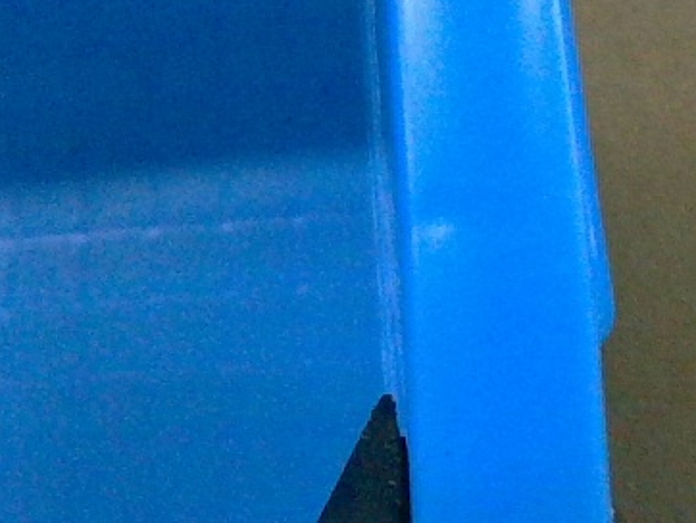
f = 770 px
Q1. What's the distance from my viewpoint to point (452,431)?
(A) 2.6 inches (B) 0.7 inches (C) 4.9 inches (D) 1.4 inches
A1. (A)

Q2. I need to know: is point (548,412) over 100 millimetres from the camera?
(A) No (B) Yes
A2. (A)

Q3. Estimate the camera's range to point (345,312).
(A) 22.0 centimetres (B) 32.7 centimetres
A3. (A)

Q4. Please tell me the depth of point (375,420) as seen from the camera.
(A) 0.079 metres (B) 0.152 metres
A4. (A)

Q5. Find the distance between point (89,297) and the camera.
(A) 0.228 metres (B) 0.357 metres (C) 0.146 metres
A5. (A)

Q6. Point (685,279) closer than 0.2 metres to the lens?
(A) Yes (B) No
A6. (B)

